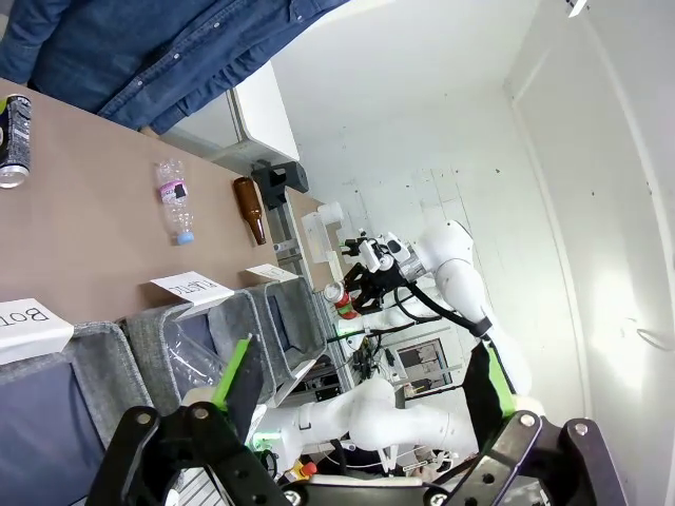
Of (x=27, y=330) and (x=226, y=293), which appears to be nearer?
(x=27, y=330)

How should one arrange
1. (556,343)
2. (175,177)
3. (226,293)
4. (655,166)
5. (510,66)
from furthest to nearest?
(556,343)
(510,66)
(655,166)
(175,177)
(226,293)

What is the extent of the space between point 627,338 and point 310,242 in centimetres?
224.6

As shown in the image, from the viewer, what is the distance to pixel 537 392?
3010mm

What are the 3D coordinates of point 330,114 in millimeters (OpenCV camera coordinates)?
(-57, -1208, 3058)

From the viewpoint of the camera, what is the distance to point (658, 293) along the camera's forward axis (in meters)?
1.637

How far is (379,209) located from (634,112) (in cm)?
231.2

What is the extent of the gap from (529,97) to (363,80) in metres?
1.331

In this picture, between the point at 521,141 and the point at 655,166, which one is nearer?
the point at 655,166

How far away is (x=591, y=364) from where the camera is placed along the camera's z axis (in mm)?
2711

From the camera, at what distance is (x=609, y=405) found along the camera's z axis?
2446 mm

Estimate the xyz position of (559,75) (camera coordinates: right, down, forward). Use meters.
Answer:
(1.472, -1.215, 2.035)

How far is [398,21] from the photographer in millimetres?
1992

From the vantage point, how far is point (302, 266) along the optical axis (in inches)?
78.07

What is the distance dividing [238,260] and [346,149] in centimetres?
274.2

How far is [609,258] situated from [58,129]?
9.311 feet

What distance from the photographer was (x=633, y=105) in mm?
1429

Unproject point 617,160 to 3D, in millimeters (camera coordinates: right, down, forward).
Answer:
(1628, -569, 1755)

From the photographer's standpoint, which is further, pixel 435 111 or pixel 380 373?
pixel 435 111

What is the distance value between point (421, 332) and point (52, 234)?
2.783 meters

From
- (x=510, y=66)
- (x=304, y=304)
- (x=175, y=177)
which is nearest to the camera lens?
(x=175, y=177)

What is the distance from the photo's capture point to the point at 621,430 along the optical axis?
2241 millimetres

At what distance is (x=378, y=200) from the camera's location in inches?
134.45
